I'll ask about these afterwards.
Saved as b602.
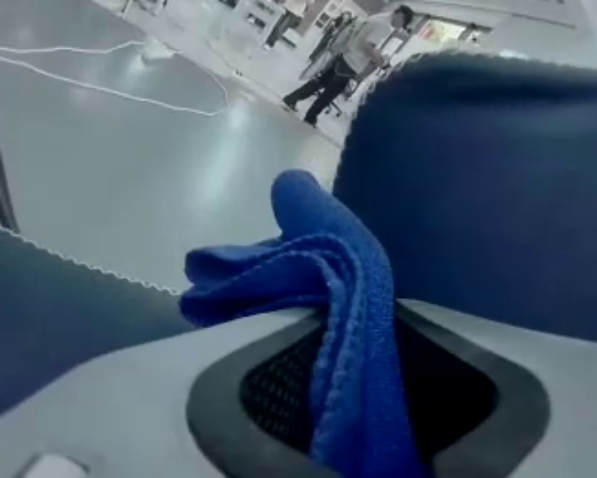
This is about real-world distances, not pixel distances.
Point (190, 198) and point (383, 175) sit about 85.1cm from each other.
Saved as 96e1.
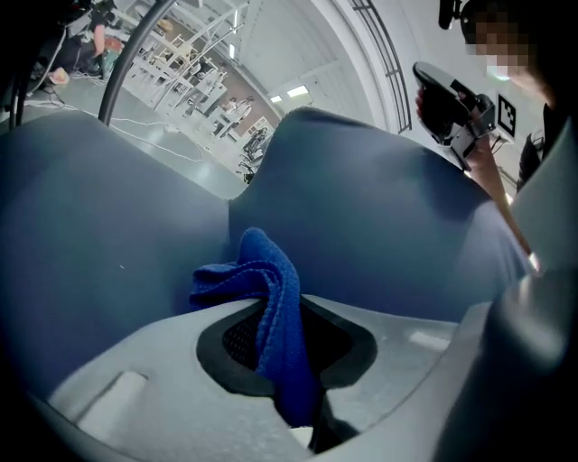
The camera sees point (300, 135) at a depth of 21.4cm.
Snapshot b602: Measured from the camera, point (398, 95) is 13.3cm away.
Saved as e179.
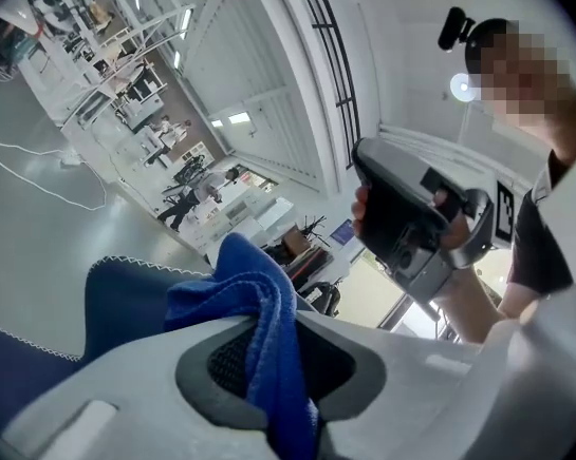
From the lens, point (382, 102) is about 286.9cm away.
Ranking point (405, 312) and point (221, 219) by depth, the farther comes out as point (221, 219).
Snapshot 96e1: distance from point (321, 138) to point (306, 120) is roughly 5.1cm
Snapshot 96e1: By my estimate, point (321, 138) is 20.6cm from the camera.
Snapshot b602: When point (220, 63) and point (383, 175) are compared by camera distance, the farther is point (220, 63).
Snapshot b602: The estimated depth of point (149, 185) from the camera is 83.1cm.
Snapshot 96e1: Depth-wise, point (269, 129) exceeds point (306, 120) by 572.7cm.
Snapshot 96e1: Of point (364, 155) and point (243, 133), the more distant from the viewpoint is point (243, 133).
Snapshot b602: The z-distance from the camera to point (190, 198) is 89.8cm.
